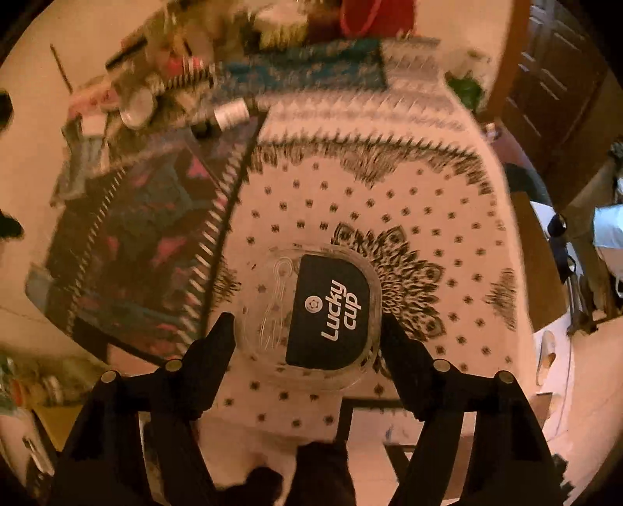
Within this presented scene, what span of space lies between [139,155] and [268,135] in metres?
0.200

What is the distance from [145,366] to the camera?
14.2 cm

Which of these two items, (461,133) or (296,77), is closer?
(461,133)

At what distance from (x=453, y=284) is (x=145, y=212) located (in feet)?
0.894

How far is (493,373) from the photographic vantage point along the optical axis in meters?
0.107

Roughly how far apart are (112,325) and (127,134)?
335mm

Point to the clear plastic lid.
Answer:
[310,311]

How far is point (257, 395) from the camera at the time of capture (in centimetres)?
12.6

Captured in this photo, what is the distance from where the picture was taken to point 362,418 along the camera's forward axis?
0.113 meters

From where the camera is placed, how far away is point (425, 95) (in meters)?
0.210

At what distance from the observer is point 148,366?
141 millimetres

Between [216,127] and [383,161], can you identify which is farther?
[216,127]

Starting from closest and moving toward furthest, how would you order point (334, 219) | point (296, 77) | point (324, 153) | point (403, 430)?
point (403, 430)
point (334, 219)
point (324, 153)
point (296, 77)

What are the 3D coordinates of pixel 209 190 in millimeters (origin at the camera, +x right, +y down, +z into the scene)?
(-83, -59, 192)

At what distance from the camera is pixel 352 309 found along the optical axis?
115 mm

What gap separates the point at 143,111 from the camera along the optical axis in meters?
0.273

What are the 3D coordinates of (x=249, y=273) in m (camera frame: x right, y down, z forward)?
(-0.037, 0.010, 0.157)

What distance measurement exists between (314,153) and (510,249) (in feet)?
0.600

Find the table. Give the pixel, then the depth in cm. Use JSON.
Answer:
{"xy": [428, 175], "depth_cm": 16.9}
